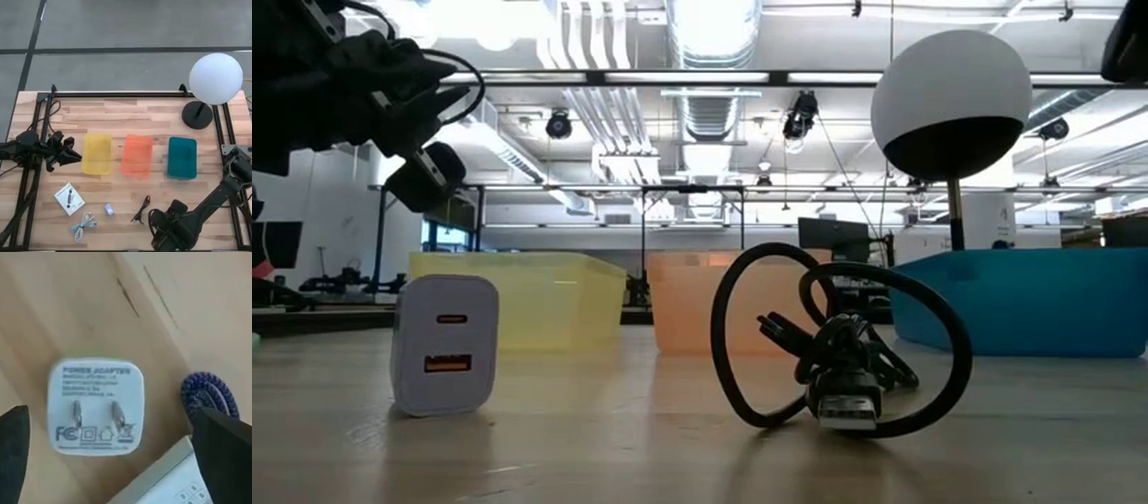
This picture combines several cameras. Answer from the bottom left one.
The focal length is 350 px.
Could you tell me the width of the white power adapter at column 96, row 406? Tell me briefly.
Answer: The width of the white power adapter at column 96, row 406 is 3.9 cm.
